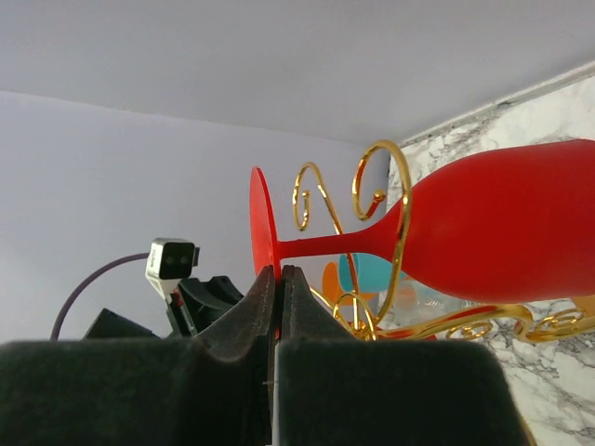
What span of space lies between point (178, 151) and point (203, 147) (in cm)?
5.3

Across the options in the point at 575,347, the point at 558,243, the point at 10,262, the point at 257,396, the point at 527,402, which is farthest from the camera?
the point at 10,262

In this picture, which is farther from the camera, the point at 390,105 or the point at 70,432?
the point at 390,105

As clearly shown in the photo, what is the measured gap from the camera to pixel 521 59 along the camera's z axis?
447 mm

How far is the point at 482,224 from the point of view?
0.14 metres

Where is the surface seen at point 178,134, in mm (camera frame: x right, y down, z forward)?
(-260, -194, 771)

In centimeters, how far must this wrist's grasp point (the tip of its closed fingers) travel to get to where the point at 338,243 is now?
2.6

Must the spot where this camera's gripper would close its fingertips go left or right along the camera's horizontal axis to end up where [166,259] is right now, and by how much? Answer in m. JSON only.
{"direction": "left", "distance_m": 0.136}

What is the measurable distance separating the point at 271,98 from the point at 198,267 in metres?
0.38

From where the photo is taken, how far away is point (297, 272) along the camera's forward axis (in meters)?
0.13

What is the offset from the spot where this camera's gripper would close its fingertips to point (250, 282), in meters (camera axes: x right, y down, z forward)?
(-0.105, 0.106, 0.662)

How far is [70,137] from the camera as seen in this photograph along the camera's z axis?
0.71m

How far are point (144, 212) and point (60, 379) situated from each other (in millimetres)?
782

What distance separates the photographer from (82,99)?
0.71m

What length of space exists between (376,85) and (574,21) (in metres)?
0.25

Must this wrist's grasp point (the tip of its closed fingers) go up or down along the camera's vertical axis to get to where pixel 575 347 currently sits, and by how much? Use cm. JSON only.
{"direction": "down", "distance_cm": 11.8}

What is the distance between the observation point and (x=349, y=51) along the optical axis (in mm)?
470

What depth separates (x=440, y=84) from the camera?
0.54m

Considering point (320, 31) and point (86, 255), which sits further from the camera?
point (86, 255)

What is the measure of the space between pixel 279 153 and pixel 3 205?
1.808 feet

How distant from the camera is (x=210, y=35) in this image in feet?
1.50

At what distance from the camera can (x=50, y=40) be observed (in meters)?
0.50

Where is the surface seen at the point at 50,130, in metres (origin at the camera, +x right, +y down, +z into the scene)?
(-0.489, -0.186, 0.704)

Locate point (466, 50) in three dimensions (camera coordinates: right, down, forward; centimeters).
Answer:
(20.4, -21.5, 44.4)

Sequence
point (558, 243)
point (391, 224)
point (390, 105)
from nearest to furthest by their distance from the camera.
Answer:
point (558, 243), point (391, 224), point (390, 105)

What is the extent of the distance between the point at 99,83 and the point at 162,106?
119mm
